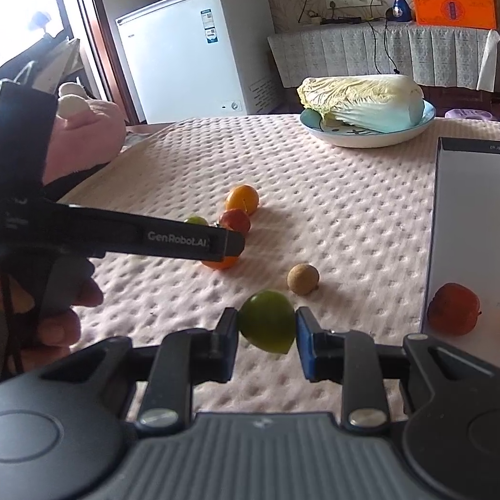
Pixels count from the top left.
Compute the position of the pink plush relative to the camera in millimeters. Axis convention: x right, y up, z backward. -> [-305, 160, -546]
